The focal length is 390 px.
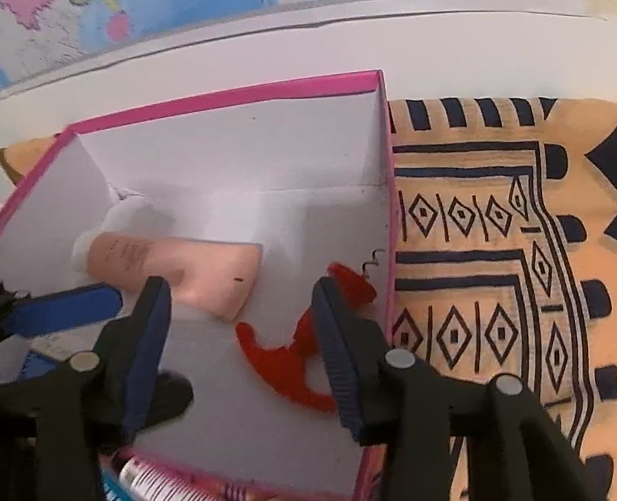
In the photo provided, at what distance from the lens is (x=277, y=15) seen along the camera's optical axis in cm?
27.0

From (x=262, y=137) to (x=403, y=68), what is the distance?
0.131 meters

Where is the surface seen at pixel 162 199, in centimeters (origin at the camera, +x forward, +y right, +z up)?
(36.4, -14.6, 5.0)

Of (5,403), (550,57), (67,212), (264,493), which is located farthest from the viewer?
(67,212)

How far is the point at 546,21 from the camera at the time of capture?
216 millimetres

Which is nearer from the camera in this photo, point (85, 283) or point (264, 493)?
point (264, 493)

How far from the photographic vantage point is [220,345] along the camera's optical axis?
25.5 cm

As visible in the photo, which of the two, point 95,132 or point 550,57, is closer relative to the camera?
point 550,57

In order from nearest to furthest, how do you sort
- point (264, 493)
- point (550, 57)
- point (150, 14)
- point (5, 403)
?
point (5, 403), point (264, 493), point (550, 57), point (150, 14)

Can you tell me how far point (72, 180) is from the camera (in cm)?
31.6

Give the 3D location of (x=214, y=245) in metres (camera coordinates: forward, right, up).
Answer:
(0.289, -0.071, 0.004)

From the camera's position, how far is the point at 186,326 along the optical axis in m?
0.269

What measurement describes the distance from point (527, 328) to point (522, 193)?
0.403 ft

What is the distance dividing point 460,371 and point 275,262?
157 millimetres

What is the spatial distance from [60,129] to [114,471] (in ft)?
1.525

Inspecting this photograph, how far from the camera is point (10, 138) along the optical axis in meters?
0.491

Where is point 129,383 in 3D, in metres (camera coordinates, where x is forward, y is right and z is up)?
(0.072, -0.036, -0.030)

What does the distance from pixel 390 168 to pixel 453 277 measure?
0.391 feet

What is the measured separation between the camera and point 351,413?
8.0 centimetres

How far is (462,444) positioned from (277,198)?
24.3 cm

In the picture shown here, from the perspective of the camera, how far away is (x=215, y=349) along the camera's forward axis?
25.4cm

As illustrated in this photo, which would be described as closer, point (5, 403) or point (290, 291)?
point (5, 403)

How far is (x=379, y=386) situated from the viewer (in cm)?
8.0
